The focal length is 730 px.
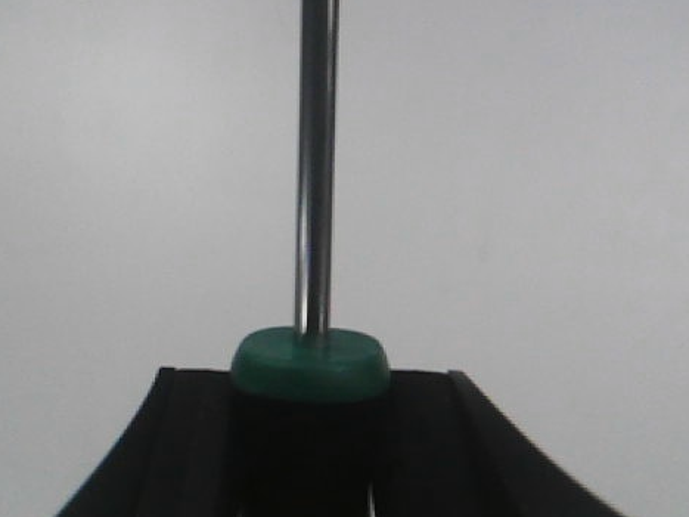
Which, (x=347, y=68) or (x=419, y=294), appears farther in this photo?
(x=347, y=68)

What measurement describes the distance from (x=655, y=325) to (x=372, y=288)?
13.5 centimetres

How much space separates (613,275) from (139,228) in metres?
0.247

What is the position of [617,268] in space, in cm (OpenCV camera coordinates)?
(13.3, 0.4, 36.6)

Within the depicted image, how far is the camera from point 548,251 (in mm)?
372

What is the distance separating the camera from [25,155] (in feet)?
1.369

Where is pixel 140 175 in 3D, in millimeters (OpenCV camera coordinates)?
(-115, -47, 407)

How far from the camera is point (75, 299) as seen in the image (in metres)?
0.389

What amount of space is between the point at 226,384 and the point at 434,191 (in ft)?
0.982

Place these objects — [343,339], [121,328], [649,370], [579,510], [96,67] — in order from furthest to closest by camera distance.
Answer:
[96,67], [121,328], [649,370], [343,339], [579,510]

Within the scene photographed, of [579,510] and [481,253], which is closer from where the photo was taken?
[579,510]

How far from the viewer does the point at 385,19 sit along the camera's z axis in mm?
419

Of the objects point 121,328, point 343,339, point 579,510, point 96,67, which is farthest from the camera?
point 96,67

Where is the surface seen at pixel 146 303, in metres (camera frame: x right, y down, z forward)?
(-0.105, 0.024, 0.385)

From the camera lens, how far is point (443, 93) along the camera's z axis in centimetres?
40.2

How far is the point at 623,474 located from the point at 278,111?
252mm

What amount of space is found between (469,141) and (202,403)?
0.319m

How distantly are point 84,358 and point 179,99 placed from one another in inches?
6.09

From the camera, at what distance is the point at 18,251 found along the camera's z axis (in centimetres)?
40.0

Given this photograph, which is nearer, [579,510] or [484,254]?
[579,510]

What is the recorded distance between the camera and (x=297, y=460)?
0.097 m

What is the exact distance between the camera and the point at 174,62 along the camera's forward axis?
426 millimetres

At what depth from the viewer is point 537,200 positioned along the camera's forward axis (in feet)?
1.247
